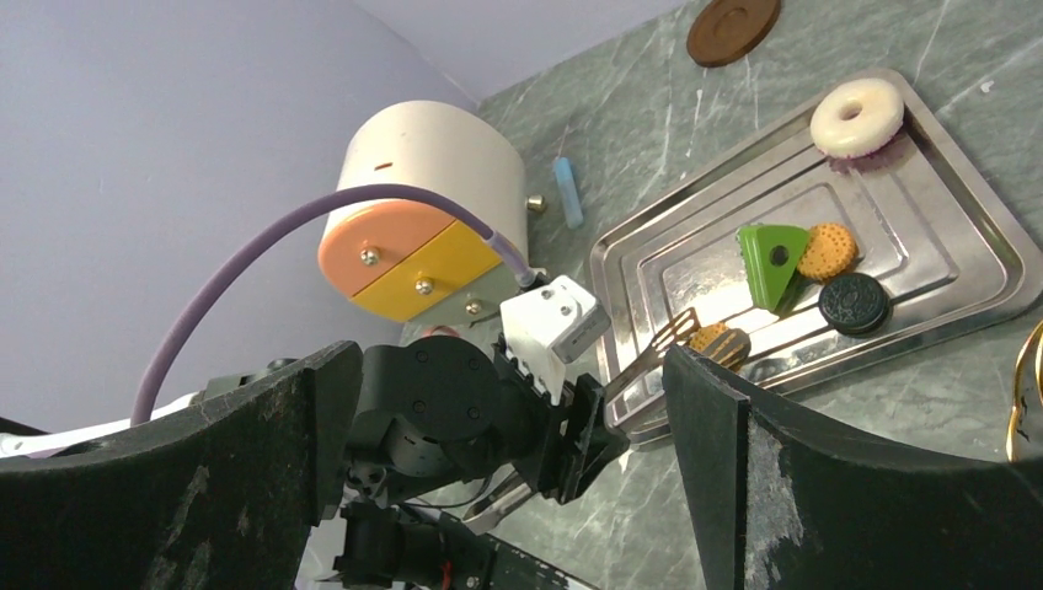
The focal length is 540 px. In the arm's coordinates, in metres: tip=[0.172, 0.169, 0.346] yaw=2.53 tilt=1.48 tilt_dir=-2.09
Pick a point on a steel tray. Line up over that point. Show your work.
Steel tray: pixel (950, 255)
Spot straight below the gripper: (874, 519)
Offset right in the image ≈ 0.102 m
Offset up in the image ≈ 0.166 m
Image right, in the arm's axes = (cos(yaw), sin(yaw)) = (cos(2.53), sin(2.53)) = (-0.819, 0.574)
Image up, in the arm's axes = (-sin(yaw), cos(yaw)) = (-0.574, -0.819)
Move = offset right × image right + offset up × image up = 0.102 × (-0.819, 0.574) + 0.166 × (-0.574, -0.819) = (-0.179, -0.077) m
New position = tip + move = (0.172, 0.169) + (-0.179, -0.077) = (-0.007, 0.092) m
Distance to move = √((-0.179)² + (-0.077)²) = 0.195 m
Lined up to begin with (within 0.02 m)? 0.195 ≥ 0.02, so no
